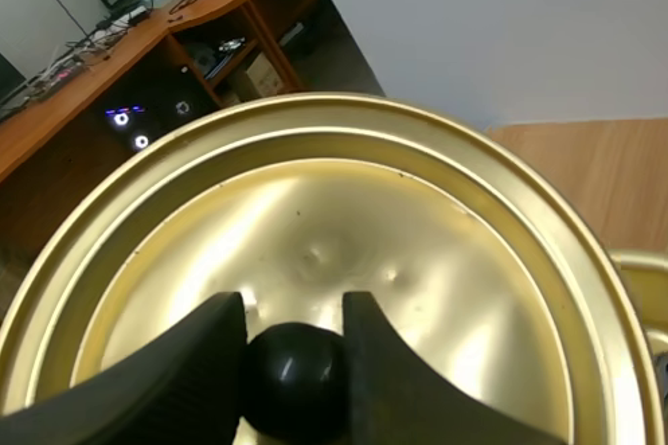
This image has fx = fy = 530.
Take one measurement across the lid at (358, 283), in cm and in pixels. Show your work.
Real size ≈ 15.8 cm
Edge pixels: (50, 242), (637, 320)
Apparent size = √((637 − 50)² + (320 − 242)²) = 592 px
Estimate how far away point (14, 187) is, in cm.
216.7
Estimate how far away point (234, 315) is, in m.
0.119
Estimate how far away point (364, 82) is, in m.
2.596
